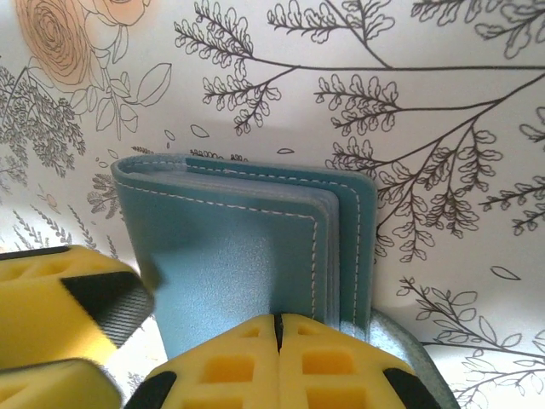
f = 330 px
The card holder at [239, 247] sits 0.087 m from the camera.
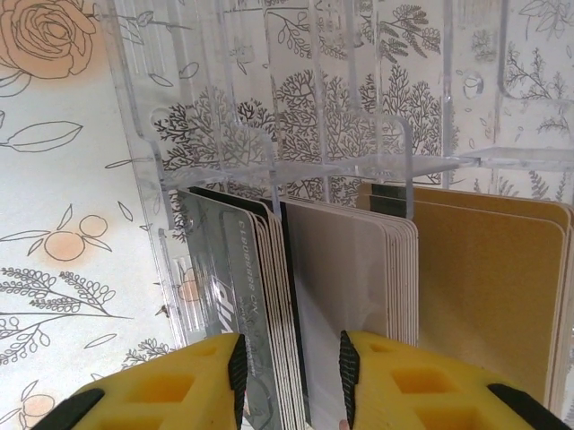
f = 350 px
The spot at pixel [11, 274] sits 0.114 m from the camera.
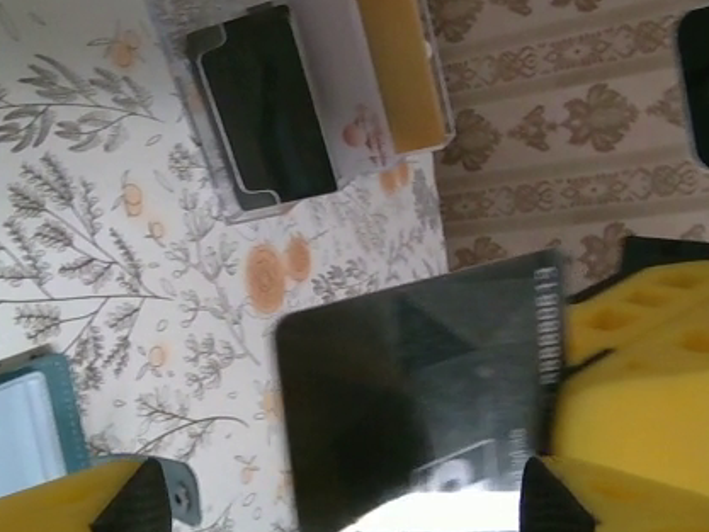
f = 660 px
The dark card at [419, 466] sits 0.104 m from the camera.
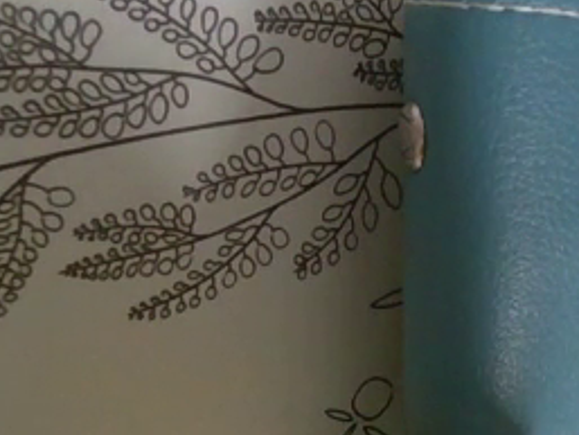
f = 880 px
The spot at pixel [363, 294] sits 0.104 m from the camera.
